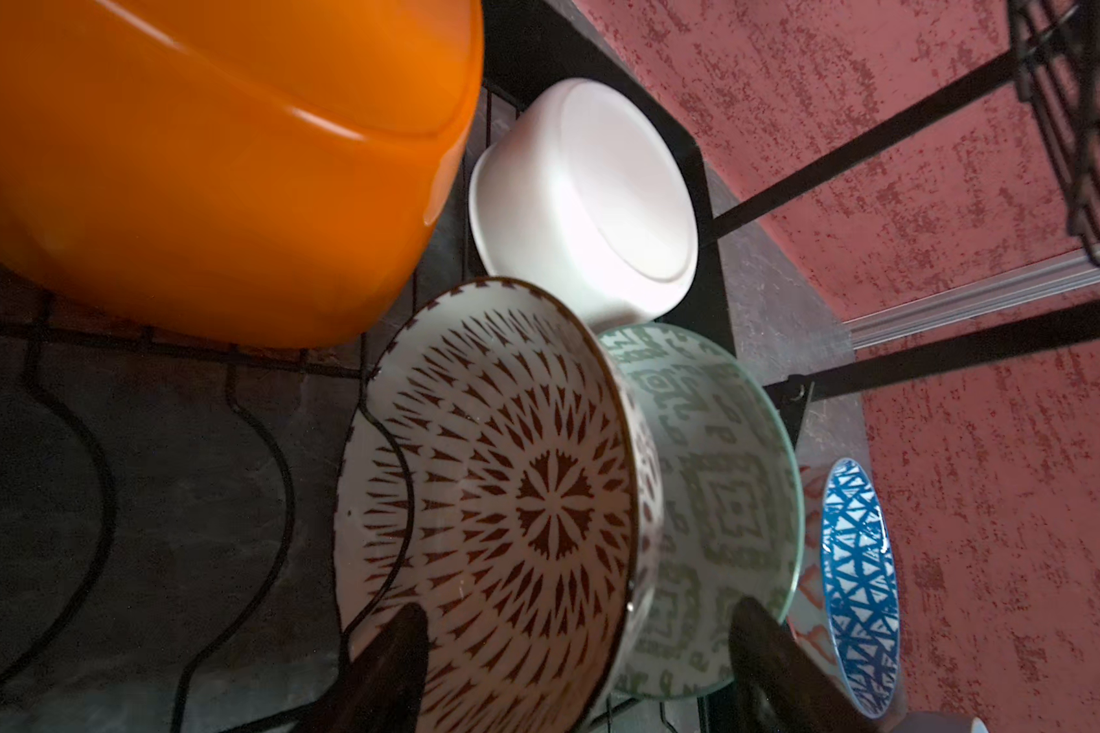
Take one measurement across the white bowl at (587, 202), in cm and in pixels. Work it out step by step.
Actual size ≈ 9.8 cm
Edges: (504, 133), (678, 304)
Size in the image = sqrt((678 - 504)^2 + (304 - 133)^2) = 244 px
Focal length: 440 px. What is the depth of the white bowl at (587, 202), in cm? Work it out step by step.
Depth = focal length * actual size / size in the image = 440 * 9.8 / 244 = 17.7 cm
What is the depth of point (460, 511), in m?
0.16
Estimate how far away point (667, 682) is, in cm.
13.9
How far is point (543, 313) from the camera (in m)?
0.11
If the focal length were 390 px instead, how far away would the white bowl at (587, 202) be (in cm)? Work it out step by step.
Depth = focal length * actual size / size in the image = 390 * 9.8 / 244 = 15.7 cm
